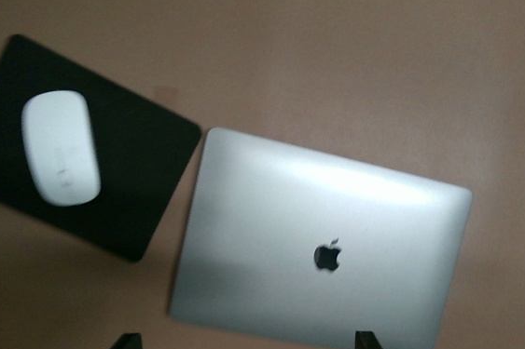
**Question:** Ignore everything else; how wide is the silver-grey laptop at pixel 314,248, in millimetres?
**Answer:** 210mm.

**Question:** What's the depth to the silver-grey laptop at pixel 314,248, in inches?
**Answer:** 15.5in.

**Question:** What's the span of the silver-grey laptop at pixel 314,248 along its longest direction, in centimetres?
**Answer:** 30.4cm.

